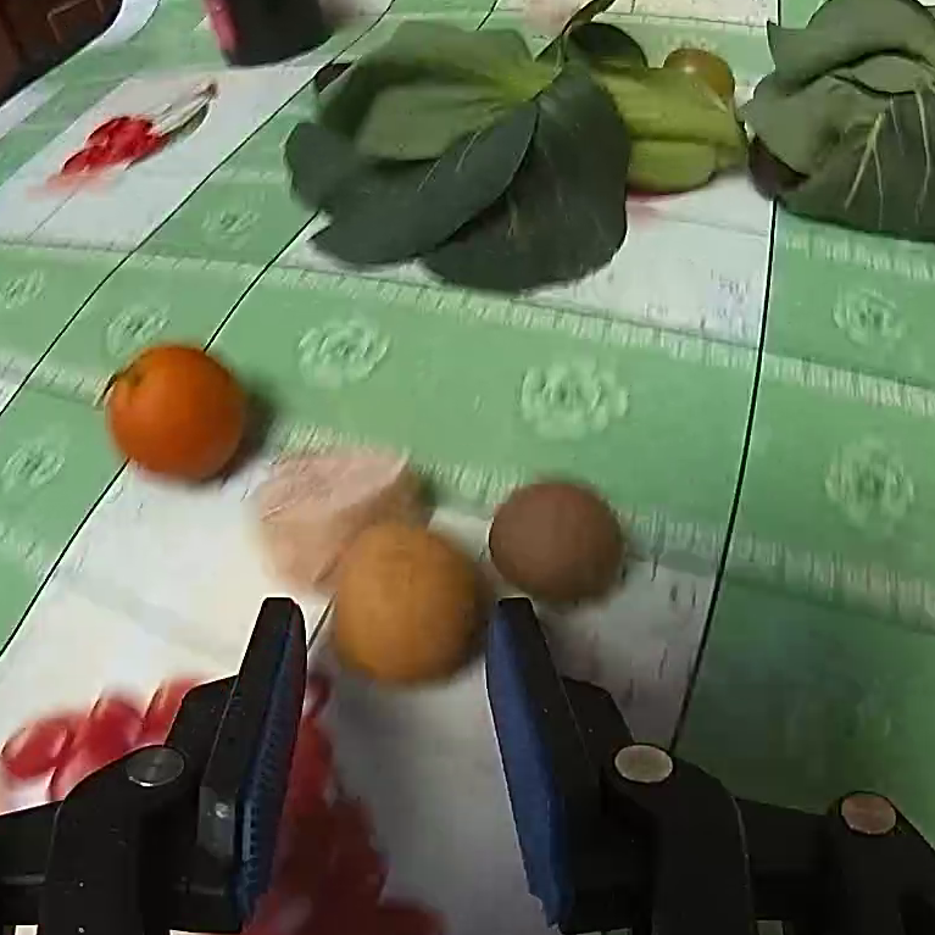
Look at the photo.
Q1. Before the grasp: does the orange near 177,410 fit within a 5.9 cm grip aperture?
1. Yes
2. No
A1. 1

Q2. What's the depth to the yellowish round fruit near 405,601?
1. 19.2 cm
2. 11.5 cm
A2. 2

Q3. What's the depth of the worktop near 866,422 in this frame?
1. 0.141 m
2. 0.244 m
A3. 1

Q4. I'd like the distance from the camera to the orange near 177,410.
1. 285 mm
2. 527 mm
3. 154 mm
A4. 3

